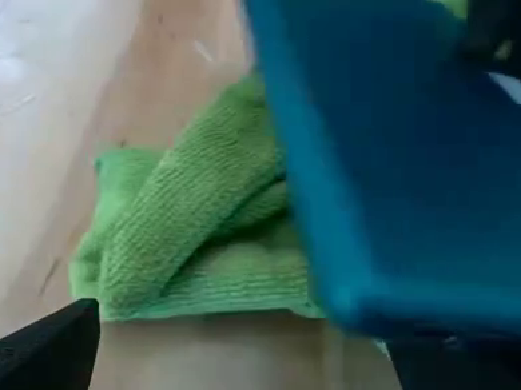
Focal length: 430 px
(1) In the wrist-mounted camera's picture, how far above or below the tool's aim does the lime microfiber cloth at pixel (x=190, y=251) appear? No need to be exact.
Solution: 9 mm up.
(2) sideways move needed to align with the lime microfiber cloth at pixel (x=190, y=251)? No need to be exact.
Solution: 14 mm to the left.
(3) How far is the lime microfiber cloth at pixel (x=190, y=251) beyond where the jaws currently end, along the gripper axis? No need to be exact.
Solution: 24 mm.
